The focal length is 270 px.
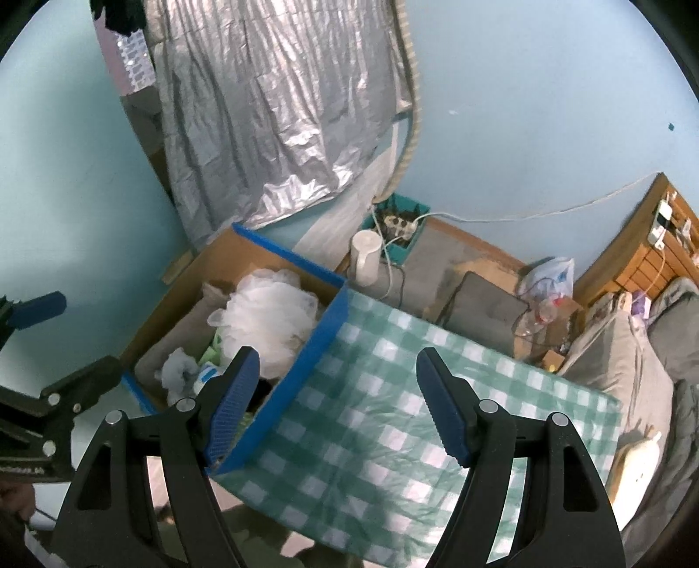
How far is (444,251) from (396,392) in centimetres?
114.6

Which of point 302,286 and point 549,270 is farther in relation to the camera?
point 549,270

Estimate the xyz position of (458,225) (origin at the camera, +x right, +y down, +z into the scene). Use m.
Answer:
(0.646, -0.304, 1.325)

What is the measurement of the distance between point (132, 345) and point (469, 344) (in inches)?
20.89

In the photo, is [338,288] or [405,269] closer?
[338,288]

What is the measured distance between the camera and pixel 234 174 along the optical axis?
46.2 centimetres

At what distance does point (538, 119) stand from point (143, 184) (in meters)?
1.212

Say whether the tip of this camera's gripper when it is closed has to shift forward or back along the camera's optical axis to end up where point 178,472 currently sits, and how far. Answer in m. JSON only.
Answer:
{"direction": "back", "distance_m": 0.083}

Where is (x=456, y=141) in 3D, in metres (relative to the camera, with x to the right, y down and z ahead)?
(0.510, -0.607, 0.967)

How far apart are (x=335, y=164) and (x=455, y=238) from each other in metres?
1.037

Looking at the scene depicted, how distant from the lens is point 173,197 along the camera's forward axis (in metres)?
0.377

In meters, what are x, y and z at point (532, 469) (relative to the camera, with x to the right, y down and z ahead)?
(0.063, 0.061, 0.054)

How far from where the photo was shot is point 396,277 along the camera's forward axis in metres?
1.288

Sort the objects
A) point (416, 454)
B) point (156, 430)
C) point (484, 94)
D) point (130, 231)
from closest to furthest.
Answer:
point (156, 430), point (416, 454), point (130, 231), point (484, 94)

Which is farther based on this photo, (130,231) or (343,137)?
(343,137)

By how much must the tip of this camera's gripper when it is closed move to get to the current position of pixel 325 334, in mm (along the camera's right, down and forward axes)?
(-19, 34, 229)

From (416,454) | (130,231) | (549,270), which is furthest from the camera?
(549,270)

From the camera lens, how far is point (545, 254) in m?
1.071

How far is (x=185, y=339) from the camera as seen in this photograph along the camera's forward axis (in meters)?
0.339

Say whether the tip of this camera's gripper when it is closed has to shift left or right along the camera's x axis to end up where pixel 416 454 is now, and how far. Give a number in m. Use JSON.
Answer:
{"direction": "right", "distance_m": 0.111}

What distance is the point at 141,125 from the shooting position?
382 mm

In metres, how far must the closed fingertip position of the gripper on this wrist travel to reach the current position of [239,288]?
0.248

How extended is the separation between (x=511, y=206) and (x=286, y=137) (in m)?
1.073

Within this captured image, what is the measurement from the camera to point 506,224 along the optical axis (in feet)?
3.691

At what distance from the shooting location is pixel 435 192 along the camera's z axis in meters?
1.254

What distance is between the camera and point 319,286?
1.264 feet

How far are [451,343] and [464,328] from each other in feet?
1.774
